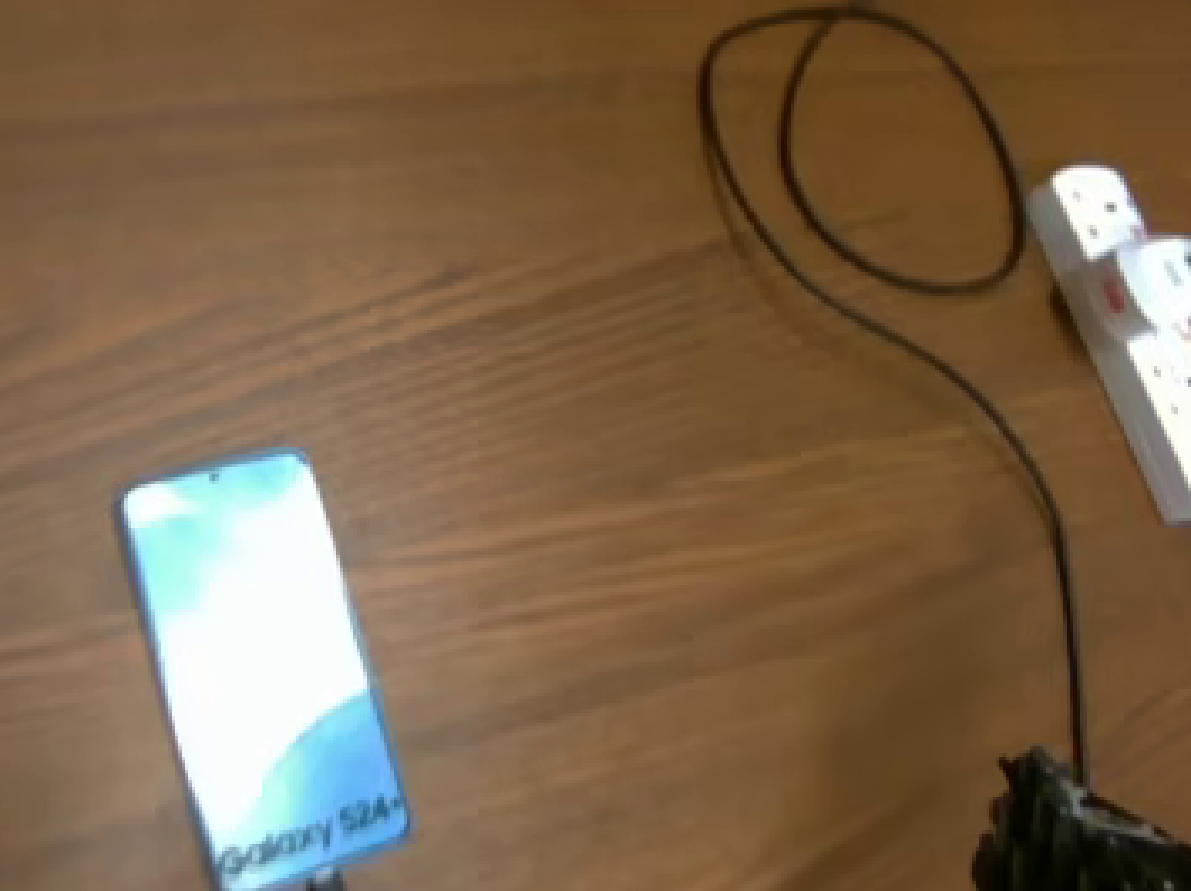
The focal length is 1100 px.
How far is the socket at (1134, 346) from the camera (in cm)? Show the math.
True span: about 5.7 cm
Endpoints: (1093, 365), (1185, 323)
Apparent span = sqrt((1185 - 1093)^2 + (365 - 323)^2) = 101 px
Distance from the camera = focal length * true span / apparent span = 1100 * 5.7 / 101 = 62.1 cm
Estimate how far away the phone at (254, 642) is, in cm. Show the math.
True span: about 15.8 cm
Endpoints: (206, 464), (318, 873)
Apparent span = sqrt((318 - 206)^2 + (873 - 464)^2) = 424 px
Distance from the camera = focal length * true span / apparent span = 1100 * 15.8 / 424 = 41.0 cm
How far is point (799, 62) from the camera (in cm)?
61.4
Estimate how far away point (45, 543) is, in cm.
40.8
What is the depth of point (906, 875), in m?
0.484
